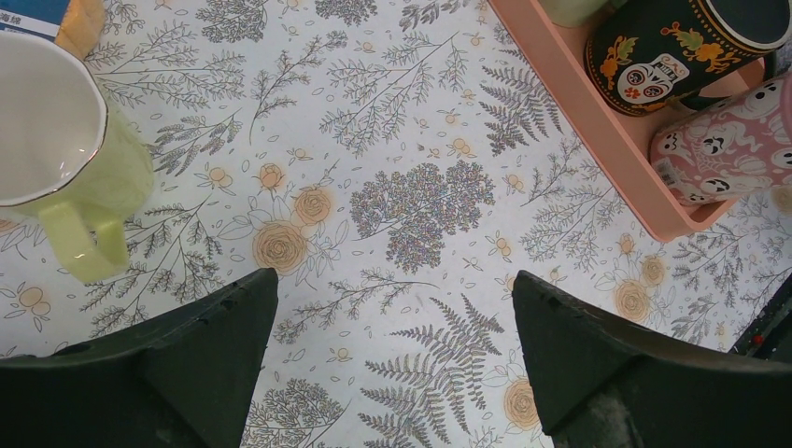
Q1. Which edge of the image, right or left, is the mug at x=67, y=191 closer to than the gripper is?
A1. left

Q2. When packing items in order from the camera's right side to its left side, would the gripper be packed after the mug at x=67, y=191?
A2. no

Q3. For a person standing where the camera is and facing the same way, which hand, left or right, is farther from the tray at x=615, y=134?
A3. left

